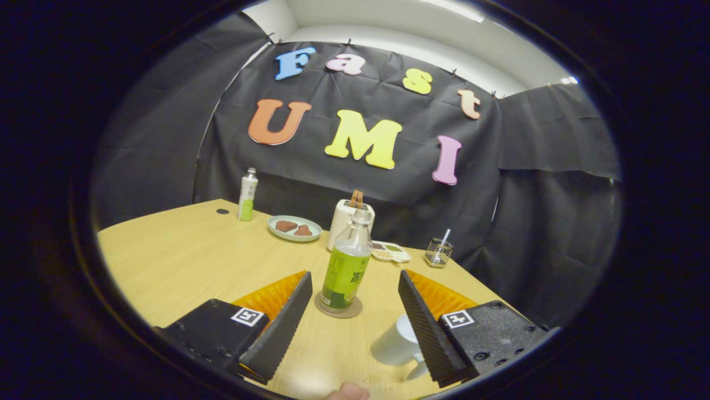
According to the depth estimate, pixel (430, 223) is 87.3 cm from the camera.
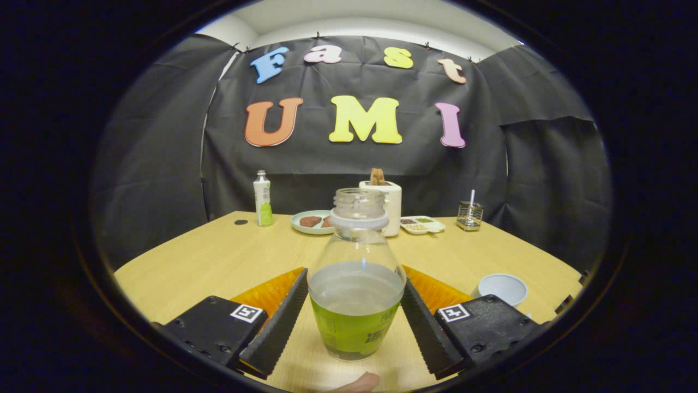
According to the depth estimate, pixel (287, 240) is 46.1 cm from the camera.
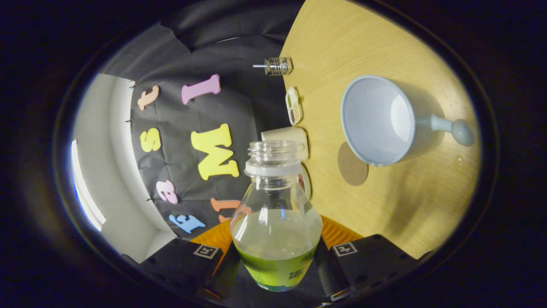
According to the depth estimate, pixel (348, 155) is 30.3 cm from the camera.
